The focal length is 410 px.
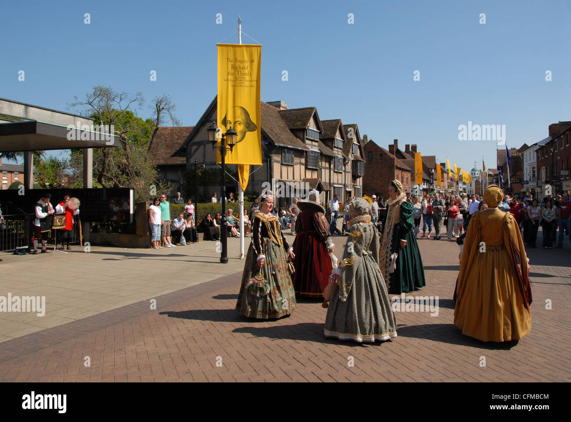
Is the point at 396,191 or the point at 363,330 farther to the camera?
the point at 396,191

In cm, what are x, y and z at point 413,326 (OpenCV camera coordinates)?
(165, 150, 533)

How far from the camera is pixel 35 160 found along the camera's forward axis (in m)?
41.6

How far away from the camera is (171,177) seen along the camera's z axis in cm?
3069

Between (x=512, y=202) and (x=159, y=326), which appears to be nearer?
(x=159, y=326)

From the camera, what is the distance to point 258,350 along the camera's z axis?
4516mm

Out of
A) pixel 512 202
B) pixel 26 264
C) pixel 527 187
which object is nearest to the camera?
pixel 26 264

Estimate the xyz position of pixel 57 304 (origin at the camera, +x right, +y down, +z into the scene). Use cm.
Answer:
(-360, 148, 649)

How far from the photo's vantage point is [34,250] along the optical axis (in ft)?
38.5

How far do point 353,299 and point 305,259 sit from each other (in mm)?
2224

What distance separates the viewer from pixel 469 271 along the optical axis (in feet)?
15.9

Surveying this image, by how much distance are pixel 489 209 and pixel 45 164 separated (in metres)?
37.2

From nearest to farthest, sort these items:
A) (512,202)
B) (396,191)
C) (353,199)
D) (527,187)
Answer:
(353,199), (396,191), (512,202), (527,187)

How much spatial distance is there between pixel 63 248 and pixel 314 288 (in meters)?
9.44

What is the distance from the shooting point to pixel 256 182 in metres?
26.3

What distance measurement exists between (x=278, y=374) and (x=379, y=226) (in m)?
5.07

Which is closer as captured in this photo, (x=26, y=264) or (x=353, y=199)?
(x=353, y=199)

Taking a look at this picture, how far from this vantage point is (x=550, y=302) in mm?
6590

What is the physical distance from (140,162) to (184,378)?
22678 mm

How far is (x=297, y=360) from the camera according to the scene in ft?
13.8

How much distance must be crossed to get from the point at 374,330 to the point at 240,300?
1.98 meters

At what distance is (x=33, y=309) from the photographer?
623cm

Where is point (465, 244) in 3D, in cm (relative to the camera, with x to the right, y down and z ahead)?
(216, 40, 495)
